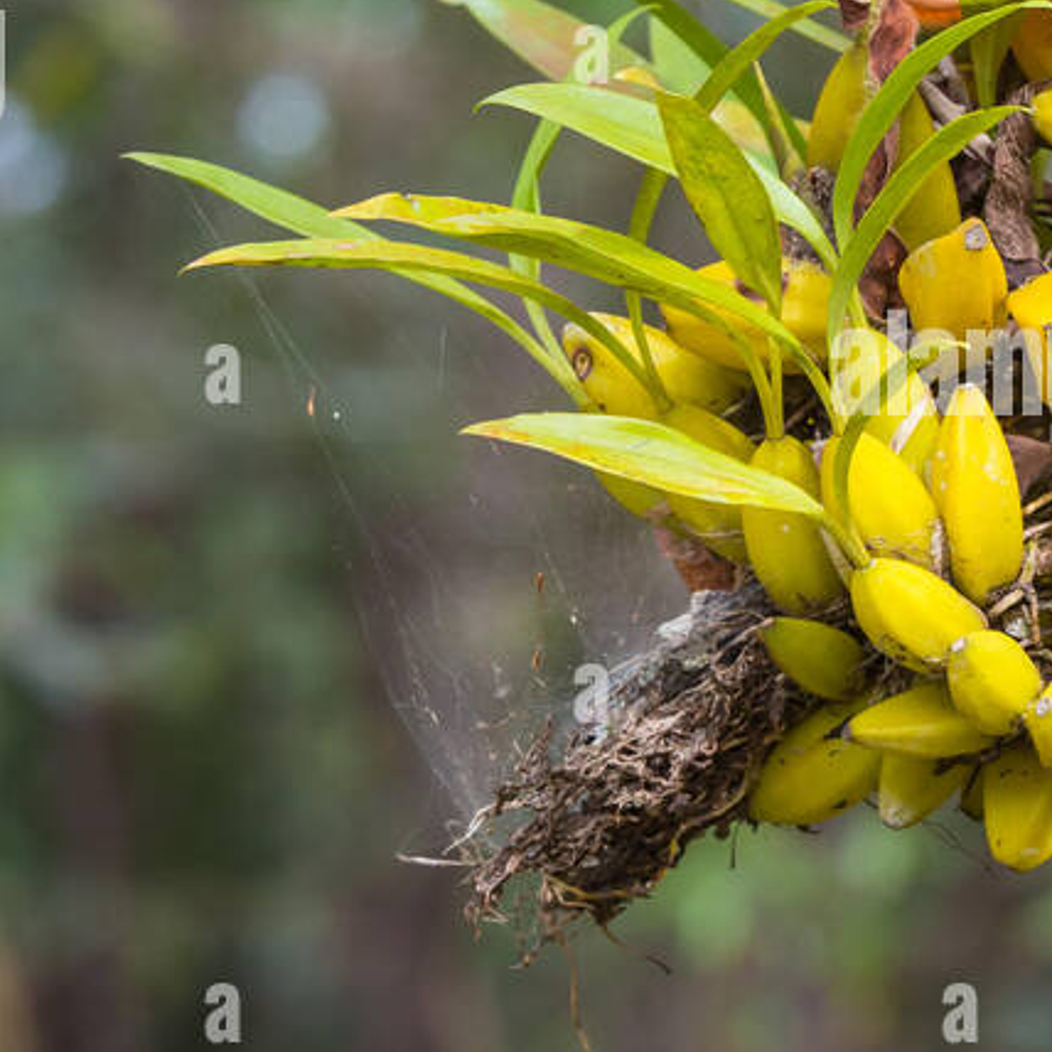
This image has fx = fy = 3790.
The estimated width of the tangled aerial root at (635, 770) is 42 mm.
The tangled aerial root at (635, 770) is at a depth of 806 mm.
